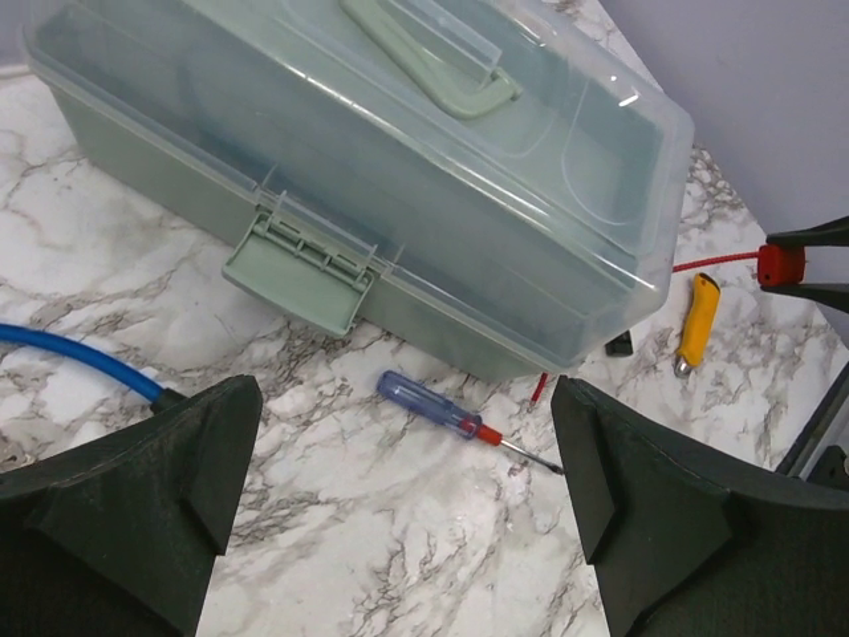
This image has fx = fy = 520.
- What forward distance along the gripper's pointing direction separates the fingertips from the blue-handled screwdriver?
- 0.156 meters or so.
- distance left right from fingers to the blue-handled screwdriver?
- About 0.013 meters left.
